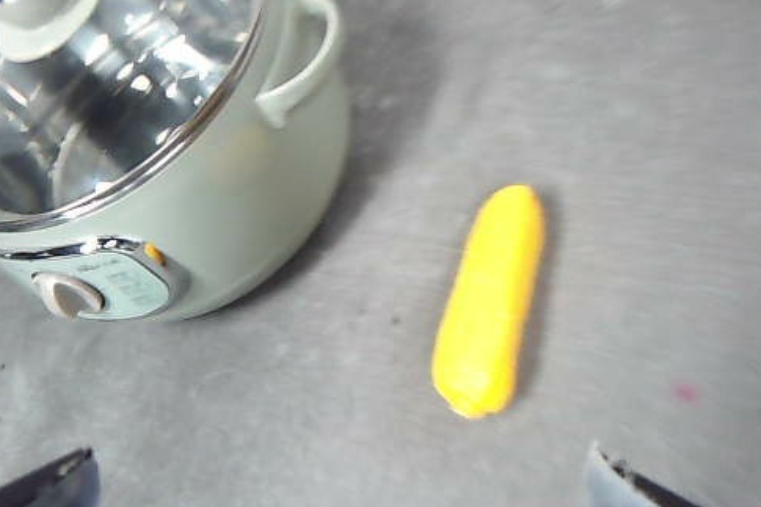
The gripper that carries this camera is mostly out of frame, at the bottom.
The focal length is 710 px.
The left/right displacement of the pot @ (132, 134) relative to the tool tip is 0.159 m to the left.
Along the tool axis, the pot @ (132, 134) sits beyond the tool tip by 0.417 m.
